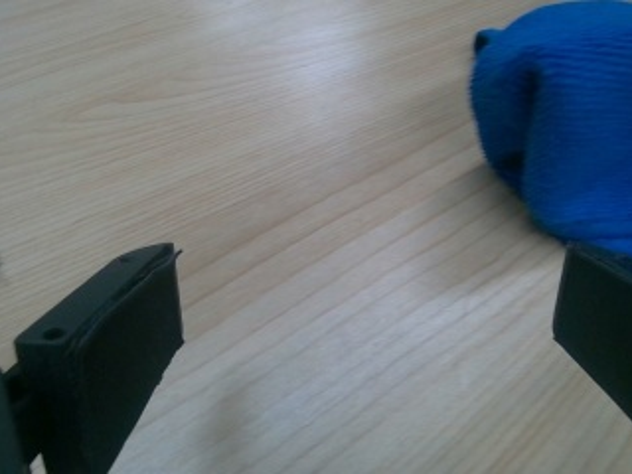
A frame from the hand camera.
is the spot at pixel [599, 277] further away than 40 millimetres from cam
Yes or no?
yes
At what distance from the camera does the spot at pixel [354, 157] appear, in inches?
7.1
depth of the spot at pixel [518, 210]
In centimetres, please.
16.3
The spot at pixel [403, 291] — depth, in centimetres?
14.4
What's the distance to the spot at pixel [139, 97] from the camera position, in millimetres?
200
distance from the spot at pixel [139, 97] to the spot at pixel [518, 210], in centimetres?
17.3
